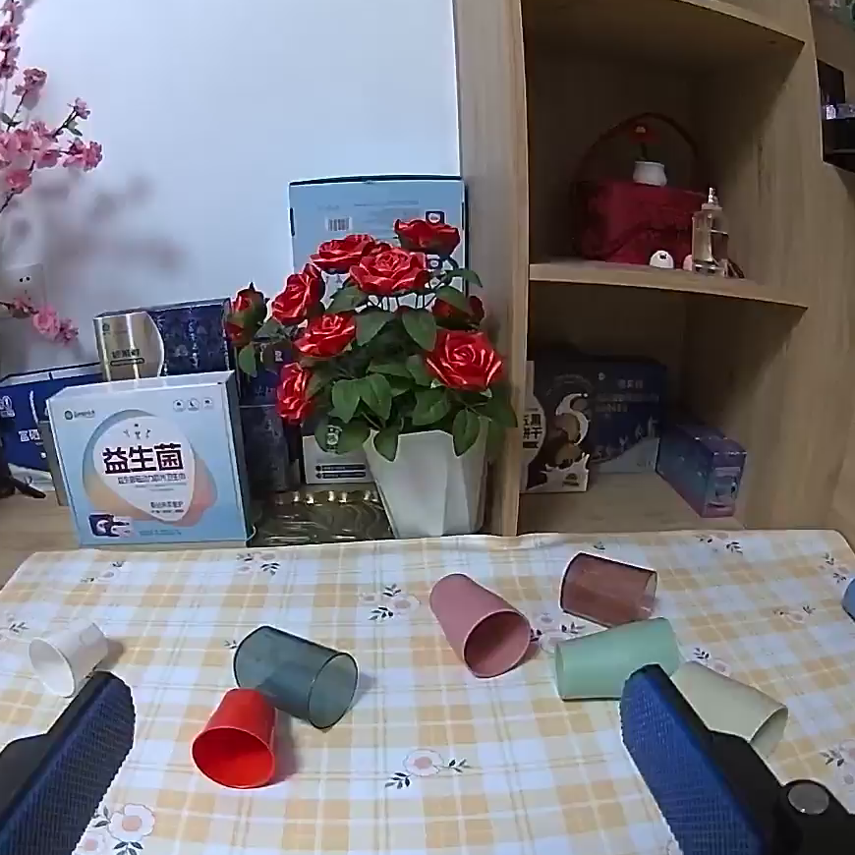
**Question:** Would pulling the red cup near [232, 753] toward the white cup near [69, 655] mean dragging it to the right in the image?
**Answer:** no

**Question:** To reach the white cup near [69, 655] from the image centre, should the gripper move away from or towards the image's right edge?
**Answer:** away from

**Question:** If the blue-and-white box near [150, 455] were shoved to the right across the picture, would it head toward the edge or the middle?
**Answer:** the middle

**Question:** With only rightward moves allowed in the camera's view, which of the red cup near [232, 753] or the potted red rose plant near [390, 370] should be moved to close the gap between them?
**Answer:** the red cup

